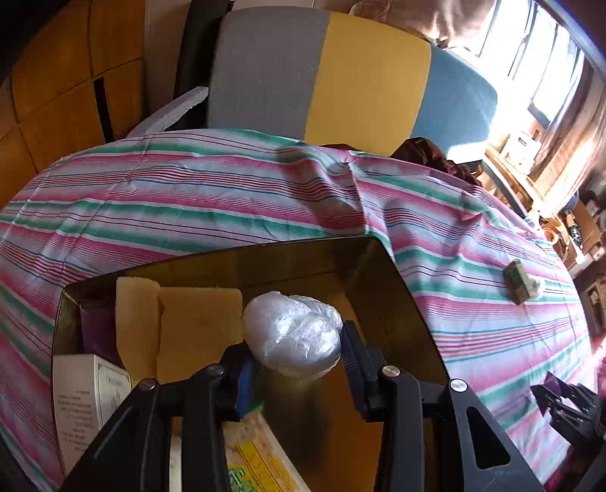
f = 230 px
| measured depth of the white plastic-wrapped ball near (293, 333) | 9.6cm |
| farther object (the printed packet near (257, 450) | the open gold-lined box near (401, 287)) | the open gold-lined box |
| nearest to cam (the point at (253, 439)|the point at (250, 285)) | the point at (253, 439) |
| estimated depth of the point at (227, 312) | 14.0cm |
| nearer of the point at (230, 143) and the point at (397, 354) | the point at (397, 354) |
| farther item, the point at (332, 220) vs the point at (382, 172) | the point at (382, 172) |
